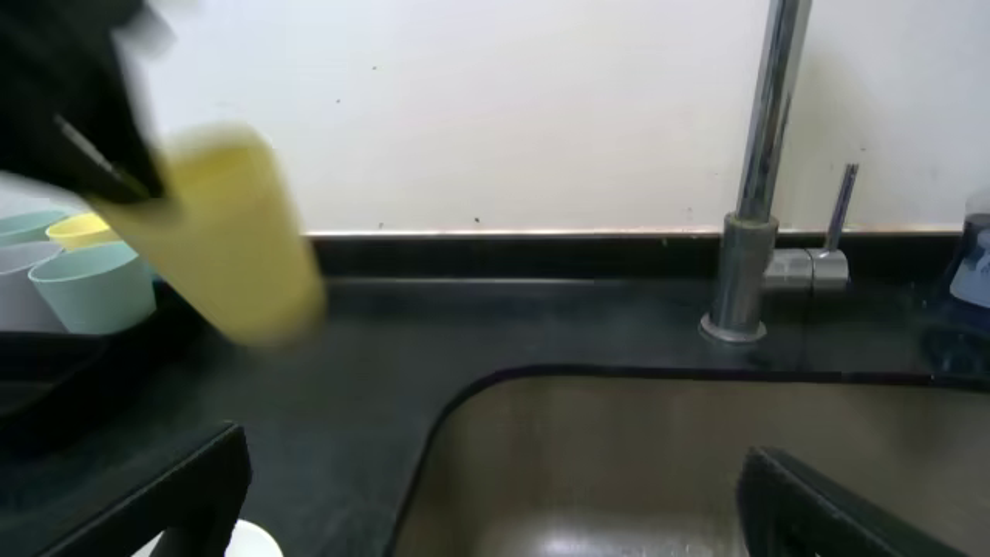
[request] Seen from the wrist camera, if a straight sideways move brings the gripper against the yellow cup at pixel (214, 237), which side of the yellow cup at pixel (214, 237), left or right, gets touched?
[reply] Right.
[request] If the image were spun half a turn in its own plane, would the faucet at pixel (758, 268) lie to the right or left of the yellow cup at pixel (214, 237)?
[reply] Left.
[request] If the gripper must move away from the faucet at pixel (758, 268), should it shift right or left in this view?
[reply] Left.
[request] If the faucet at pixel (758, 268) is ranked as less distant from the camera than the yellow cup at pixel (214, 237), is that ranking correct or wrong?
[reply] Wrong.
